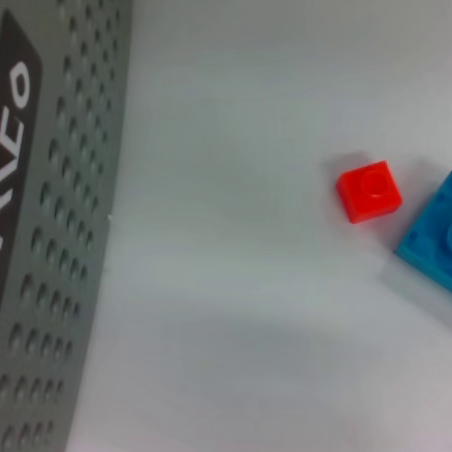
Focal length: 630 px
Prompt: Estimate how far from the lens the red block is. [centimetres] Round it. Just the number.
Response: 20

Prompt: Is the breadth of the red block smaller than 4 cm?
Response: Yep.

